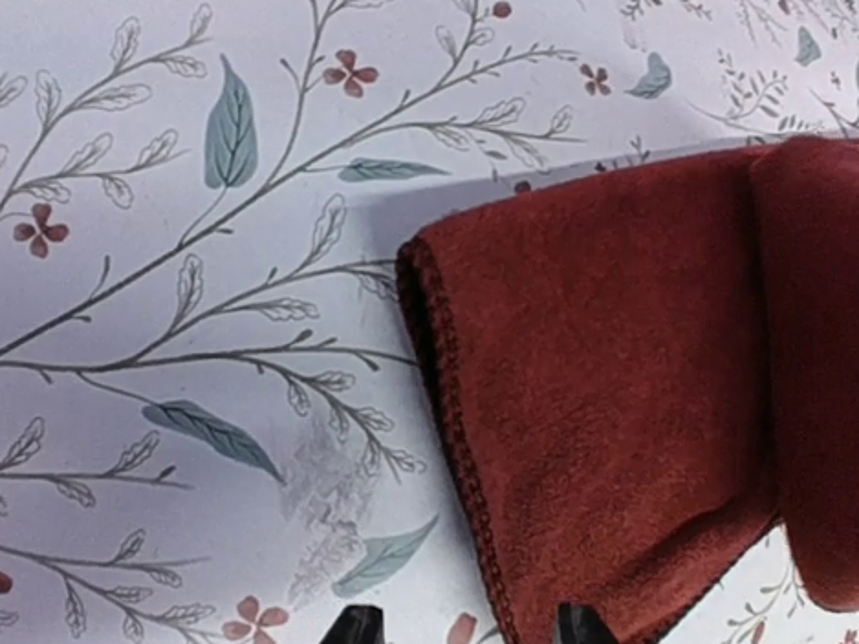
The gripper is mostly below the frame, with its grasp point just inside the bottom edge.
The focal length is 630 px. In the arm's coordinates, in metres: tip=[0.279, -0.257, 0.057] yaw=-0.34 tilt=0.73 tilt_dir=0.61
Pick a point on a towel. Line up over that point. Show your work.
Towel: at (585, 315)
Where the gripper would land: (363, 555)
Offset right in the picture: about 0.060 m
Offset up in the picture: about 0.061 m
Picture right, in the arm's axes = (cos(yaw), sin(yaw)) = (cos(-0.34), sin(-0.34)) = (0.943, -0.333)
Picture up, in the arm's axes = (-sin(yaw), cos(yaw)) = (0.333, 0.943)
Move = offset right * picture right + offset up * picture up = 0.060 * (0.943, -0.333) + 0.061 * (0.333, 0.943) = (0.077, 0.038) m
Target = tip + move = (0.279, -0.257) + (0.077, 0.038) = (0.356, -0.219) m
Length of the move = sqrt(0.077^2 + 0.038^2) = 0.086 m
Lined up before moving (within 0.02 m)? 0.086 >= 0.02, so no
